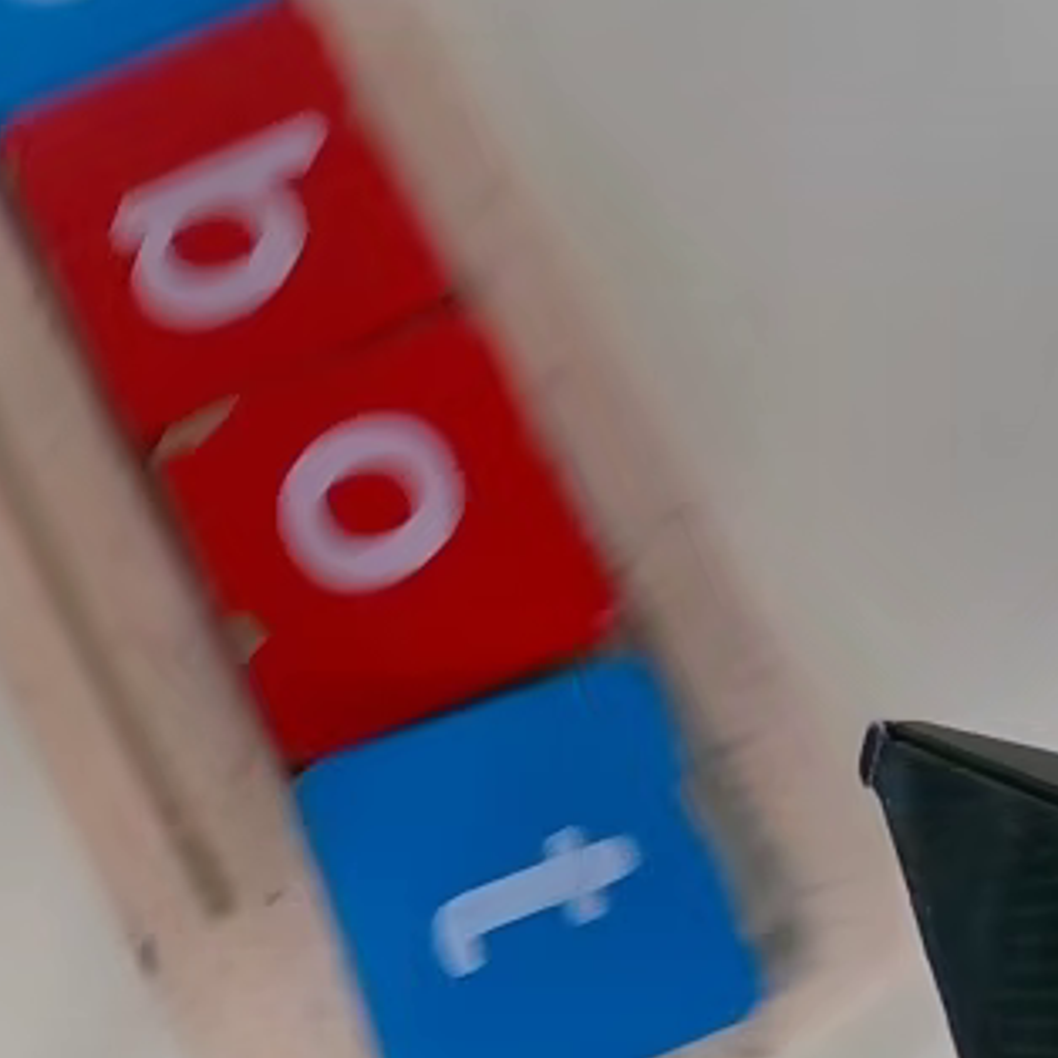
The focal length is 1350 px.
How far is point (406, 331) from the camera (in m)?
0.12
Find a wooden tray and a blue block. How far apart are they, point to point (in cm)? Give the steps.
Wooden tray: at (69, 571), depth ≈ 12.8 cm
Blue block: at (527, 884), depth ≈ 11.4 cm
Gap in the image plane ≈ 5.0 cm
Depth gap = 12.8 − 11.4 = 1.4 cm
Distance = √(gap in the image plane² + depth gap²) = √(5.0² + 1.4²) = 5.2 cm
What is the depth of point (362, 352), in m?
0.12
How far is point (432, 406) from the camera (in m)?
0.12
